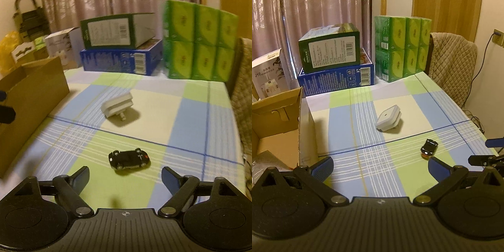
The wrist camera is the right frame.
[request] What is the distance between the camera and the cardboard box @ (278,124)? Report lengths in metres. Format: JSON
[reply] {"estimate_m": 0.344}
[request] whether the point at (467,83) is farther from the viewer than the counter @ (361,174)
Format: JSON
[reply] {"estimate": true}
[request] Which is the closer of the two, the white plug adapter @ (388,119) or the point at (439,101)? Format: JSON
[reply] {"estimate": "white plug adapter @ (388,119)"}
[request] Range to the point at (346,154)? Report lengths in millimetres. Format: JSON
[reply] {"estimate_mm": 339}
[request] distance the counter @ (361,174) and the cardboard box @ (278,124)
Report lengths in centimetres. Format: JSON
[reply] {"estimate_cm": 27.6}
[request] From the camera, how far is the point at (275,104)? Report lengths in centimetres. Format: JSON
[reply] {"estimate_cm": 30.1}
